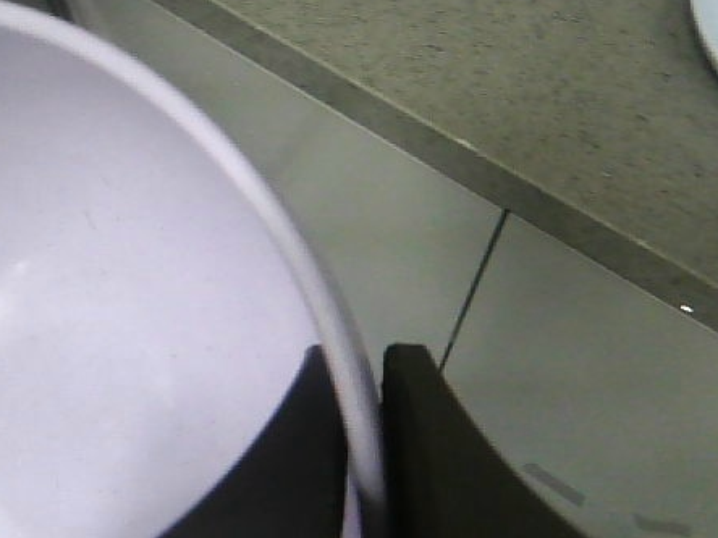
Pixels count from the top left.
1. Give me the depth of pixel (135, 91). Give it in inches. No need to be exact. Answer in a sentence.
From the lens, pixel (135, 91) is about 4 inches away.
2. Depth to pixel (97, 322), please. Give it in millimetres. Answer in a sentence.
Seen from the camera, pixel (97, 322) lies at a depth of 157 millimetres.
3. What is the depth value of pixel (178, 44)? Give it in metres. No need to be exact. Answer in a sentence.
The distance between the lens and pixel (178, 44) is 0.55 metres.
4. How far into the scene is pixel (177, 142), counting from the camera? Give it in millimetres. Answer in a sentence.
The camera is separated from pixel (177, 142) by 129 millimetres.
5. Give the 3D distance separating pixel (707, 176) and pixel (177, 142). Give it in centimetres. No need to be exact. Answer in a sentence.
Pixel (177, 142) lies at a distance from pixel (707, 176) of about 38 centimetres.
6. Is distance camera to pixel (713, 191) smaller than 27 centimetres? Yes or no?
No.
